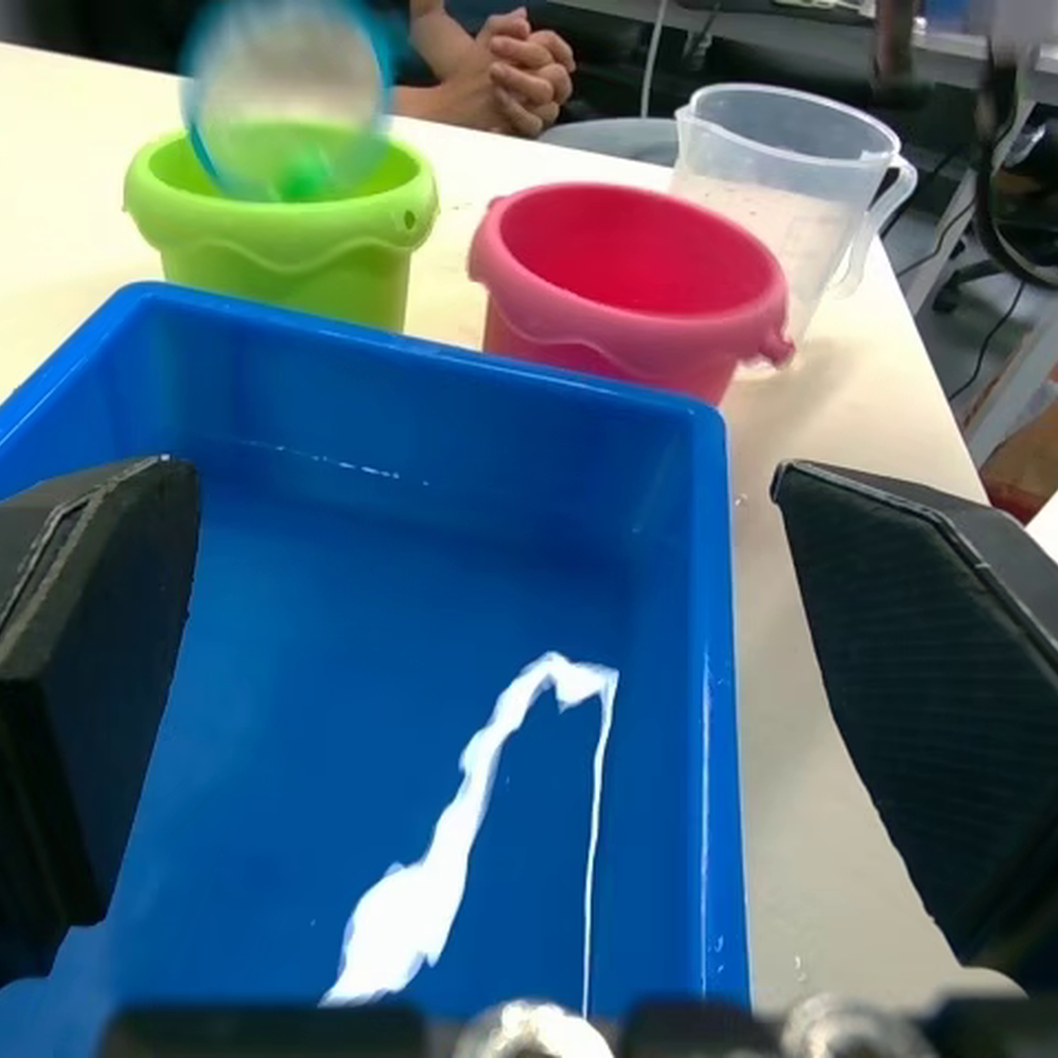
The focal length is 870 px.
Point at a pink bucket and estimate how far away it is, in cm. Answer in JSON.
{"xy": [629, 285], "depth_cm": 36.5}
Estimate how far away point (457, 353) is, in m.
0.27
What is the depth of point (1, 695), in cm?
5.8
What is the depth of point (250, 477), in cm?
30.7
